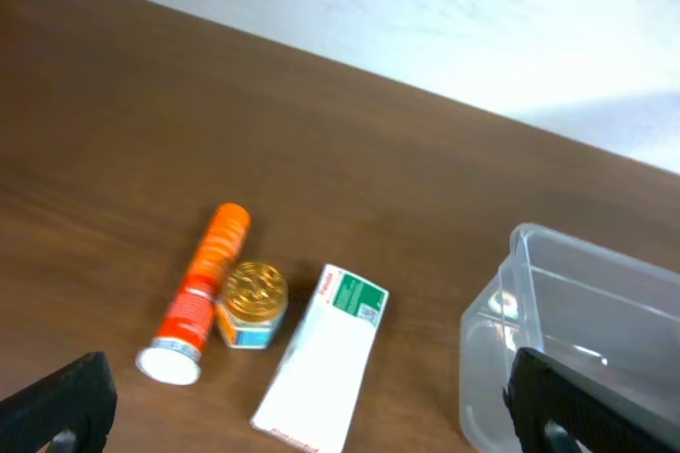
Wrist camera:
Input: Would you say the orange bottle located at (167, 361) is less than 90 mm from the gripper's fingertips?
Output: no
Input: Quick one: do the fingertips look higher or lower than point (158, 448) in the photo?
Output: higher
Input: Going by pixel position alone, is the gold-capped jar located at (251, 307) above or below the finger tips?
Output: above
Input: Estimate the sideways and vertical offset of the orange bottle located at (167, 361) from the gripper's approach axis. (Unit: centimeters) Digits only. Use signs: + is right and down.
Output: -8.6, 10.2
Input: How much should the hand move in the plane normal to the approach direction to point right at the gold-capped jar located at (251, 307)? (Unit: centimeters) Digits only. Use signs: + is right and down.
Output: -3.8, 7.7
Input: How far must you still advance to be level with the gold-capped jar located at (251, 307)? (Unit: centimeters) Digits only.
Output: 12.7
